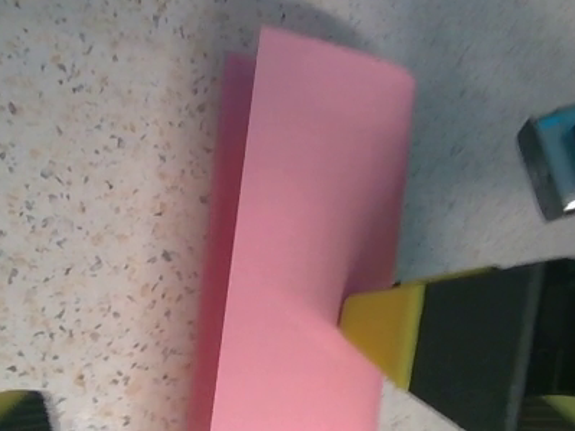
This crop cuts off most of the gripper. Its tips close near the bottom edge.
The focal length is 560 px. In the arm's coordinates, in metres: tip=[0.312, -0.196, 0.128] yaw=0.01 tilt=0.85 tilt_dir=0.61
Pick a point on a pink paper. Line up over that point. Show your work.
Pink paper: pixel (284, 405)
Going straight down, the gripper lands at: (39, 310)
Offset right in the image ≈ 0.079 m
Offset up in the image ≈ -0.042 m
Image right, in the arm's axes = (cos(yaw), sin(yaw)) = (cos(0.01), sin(0.01)) = (1.000, 0.010)
Image up, in the arm's axes = (-sin(yaw), cos(yaw)) = (-0.010, 1.000)
Move = offset right · image right + offset up · image up = 0.079 · (1.000, 0.010) + (-0.042) · (-0.010, 1.000) = (0.079, -0.041) m
Goal = tip + move = (0.312, -0.196) + (0.079, -0.041) = (0.391, -0.237) m
Length of the move = √(0.079² + (-0.041)²) = 0.089 m
Lined up before the move (within 0.02 m)? 0.089 ≥ 0.02, so no
